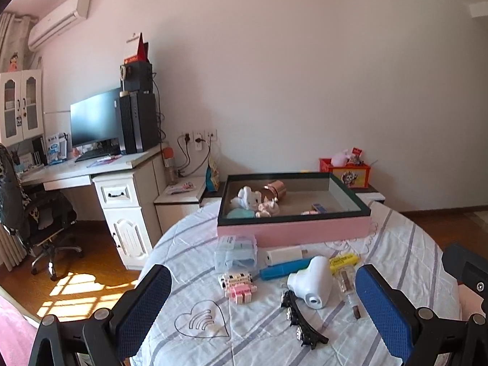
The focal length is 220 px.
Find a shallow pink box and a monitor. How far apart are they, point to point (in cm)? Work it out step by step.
Shallow pink box: pixel (347, 217), depth ≈ 37.6 cm
Monitor: pixel (92, 116), depth ≈ 119.0 cm
Difference across the image ≈ 153.6 cm
Depth difference = 119.0 - 37.6 = 81.4 cm
Total distance = √(difference across the image² + depth difference²) = √(153.6² + 81.4²) = 173.8 cm
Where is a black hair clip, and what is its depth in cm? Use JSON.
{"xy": [307, 334], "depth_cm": 21.1}
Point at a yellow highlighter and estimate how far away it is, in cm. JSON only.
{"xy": [345, 260], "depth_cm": 32.6}
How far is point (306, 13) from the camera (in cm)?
114.0
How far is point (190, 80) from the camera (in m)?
1.31
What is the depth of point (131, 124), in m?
1.09
